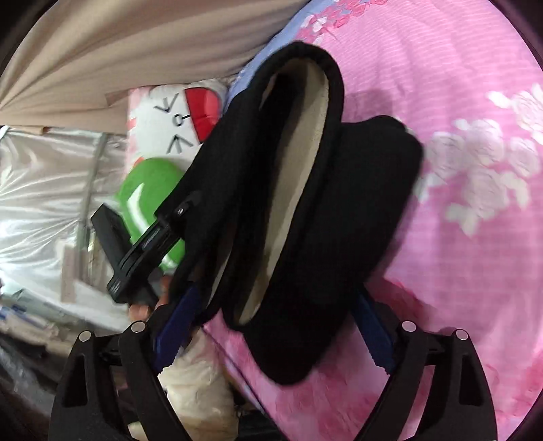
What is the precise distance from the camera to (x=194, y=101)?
517mm

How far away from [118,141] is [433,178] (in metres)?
0.909

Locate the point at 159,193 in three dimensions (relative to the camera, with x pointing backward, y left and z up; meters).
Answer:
(-0.524, 0.318, 0.096)

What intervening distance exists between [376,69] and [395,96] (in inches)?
1.68

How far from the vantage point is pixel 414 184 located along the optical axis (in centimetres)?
10.6

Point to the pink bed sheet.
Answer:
(457,84)

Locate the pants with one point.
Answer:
[339,217]

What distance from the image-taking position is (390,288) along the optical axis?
4.48 inches

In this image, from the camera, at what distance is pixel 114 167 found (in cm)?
60.9

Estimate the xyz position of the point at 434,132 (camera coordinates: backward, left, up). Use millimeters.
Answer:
(-92, -101, 60)

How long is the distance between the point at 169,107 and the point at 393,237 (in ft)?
2.157

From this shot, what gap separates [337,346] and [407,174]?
13.0 cm

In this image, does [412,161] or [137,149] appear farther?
[137,149]

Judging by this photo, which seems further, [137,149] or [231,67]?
[137,149]

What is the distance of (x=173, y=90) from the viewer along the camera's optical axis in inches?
19.52

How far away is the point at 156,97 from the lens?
489 millimetres

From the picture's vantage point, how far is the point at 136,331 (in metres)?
0.064

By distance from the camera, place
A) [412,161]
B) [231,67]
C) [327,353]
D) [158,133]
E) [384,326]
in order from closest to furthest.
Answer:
[384,326], [412,161], [327,353], [231,67], [158,133]

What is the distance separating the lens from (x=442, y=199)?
3.54 inches
